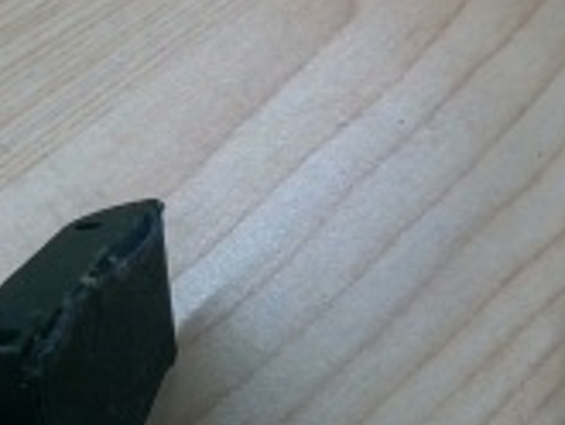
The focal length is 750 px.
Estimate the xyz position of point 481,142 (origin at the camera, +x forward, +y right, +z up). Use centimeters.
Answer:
(11.7, 3.2, 1.1)

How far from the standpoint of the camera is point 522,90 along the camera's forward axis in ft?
0.396

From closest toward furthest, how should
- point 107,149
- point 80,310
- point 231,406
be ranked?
point 80,310 → point 231,406 → point 107,149

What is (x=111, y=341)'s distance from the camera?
0.259ft

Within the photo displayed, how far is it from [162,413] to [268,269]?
0.082 ft

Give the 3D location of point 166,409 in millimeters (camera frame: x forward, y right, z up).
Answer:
(101, -15, -27)

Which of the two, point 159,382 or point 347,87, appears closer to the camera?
point 159,382

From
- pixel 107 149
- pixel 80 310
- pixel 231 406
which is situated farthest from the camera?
pixel 107 149

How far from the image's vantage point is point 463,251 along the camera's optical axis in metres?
0.108

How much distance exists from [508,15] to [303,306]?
0.211 ft

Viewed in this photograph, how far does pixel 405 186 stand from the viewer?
11.4 cm

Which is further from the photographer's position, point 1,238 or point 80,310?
point 1,238

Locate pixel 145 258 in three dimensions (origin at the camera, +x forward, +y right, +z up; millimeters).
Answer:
(88, -15, -5)

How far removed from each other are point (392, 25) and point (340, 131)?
0.024 m

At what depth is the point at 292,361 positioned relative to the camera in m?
0.102

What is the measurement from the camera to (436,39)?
0.128 metres

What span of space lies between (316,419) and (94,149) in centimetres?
5.6

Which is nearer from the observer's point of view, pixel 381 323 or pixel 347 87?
pixel 381 323

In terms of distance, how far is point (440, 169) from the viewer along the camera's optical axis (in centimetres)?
11.5

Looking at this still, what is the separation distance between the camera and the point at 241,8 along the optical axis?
0.135 meters

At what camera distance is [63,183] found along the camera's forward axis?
12.0 cm

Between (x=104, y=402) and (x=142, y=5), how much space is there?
0.269 ft

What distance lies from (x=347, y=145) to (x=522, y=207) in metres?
0.029
